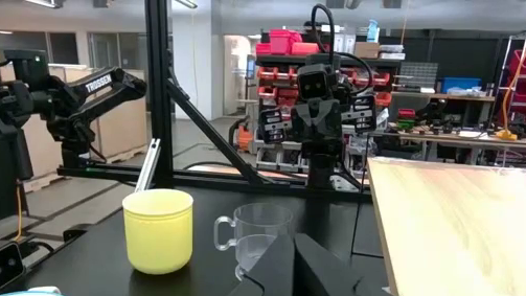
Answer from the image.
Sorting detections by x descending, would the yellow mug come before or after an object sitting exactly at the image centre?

after

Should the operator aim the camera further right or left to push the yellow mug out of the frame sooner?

right

